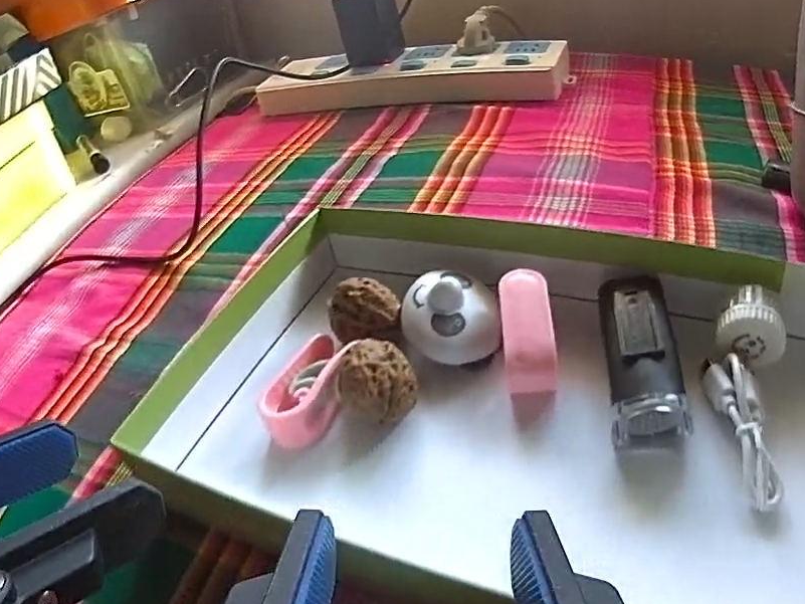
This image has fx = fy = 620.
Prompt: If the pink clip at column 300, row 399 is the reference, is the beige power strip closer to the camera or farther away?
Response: farther

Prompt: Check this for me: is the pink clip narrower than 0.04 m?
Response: yep

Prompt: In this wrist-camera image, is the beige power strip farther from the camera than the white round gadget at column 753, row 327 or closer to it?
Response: farther

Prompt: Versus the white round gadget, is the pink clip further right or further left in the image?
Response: left

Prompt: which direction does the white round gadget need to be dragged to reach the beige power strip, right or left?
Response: left

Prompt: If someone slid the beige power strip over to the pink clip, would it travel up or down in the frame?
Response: down

